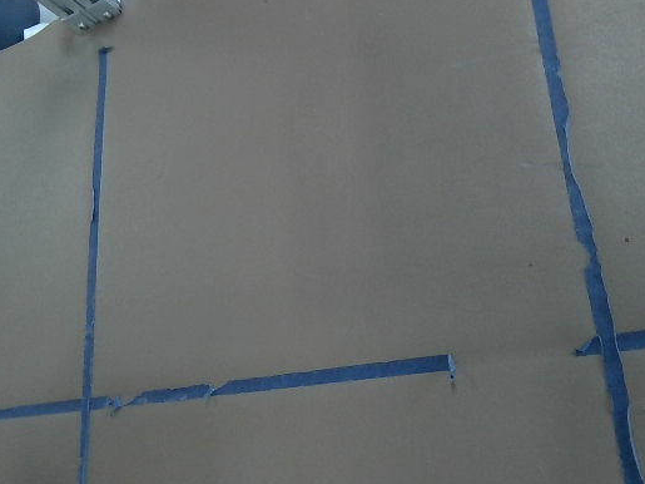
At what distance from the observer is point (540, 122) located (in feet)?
1.220

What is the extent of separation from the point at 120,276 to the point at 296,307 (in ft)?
0.573

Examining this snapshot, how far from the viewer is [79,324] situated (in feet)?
1.654

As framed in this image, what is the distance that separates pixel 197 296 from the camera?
0.457 m

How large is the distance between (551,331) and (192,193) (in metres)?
0.300

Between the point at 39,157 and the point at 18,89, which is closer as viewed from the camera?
the point at 39,157

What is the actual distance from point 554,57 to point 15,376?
1.676 ft

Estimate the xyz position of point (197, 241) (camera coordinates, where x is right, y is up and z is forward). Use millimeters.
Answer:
(-101, 0, 471)

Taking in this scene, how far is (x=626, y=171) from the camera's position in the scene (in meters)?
0.341

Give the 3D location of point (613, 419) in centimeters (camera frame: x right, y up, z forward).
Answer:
(15.9, -9.7, 31.1)

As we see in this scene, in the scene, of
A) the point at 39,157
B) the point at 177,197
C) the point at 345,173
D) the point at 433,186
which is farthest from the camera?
the point at 39,157

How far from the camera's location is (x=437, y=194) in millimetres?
390

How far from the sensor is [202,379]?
0.434m

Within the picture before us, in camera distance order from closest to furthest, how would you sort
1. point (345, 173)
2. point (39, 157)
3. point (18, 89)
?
point (345, 173), point (39, 157), point (18, 89)

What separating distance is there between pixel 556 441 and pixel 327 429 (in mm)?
143

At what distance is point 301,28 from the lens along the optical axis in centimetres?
48.0

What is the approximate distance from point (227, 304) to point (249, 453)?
110 mm

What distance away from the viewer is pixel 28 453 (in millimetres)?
492

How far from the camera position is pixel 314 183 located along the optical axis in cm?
43.6

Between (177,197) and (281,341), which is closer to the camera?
(281,341)

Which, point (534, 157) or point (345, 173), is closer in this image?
point (534, 157)

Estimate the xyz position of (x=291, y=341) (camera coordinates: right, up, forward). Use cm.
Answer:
(-2.2, -7.1, 41.0)

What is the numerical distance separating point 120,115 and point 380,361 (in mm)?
345
